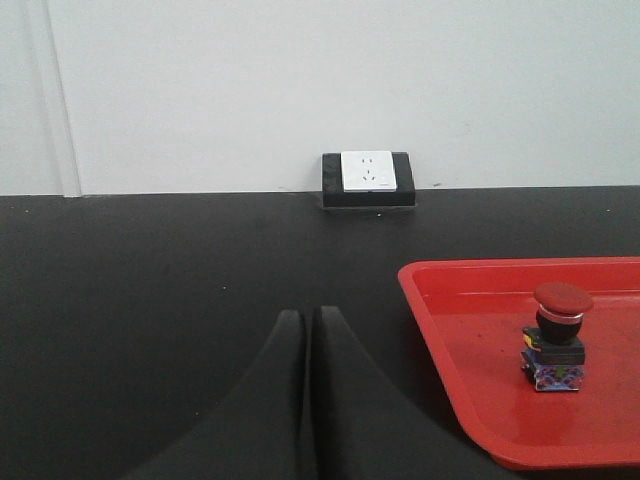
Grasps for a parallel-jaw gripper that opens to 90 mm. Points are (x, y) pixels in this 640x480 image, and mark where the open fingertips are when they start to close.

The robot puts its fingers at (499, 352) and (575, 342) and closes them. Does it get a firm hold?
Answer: No

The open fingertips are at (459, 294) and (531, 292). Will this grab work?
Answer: No

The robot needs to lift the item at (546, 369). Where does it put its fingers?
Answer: [[518, 330], [596, 327]]

